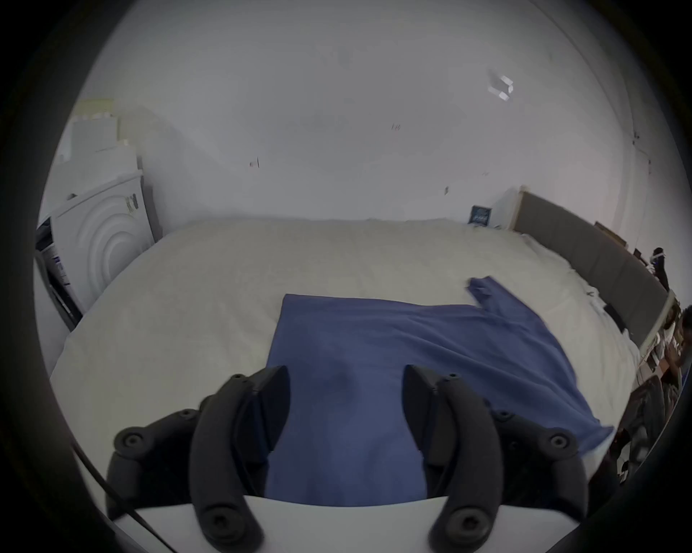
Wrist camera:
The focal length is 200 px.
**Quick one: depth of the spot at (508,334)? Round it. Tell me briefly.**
That's 34 cm.

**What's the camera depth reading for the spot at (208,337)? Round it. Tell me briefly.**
31 cm, roughly.

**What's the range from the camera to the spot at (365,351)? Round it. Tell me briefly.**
That's 31 cm.

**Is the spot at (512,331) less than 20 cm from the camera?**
no

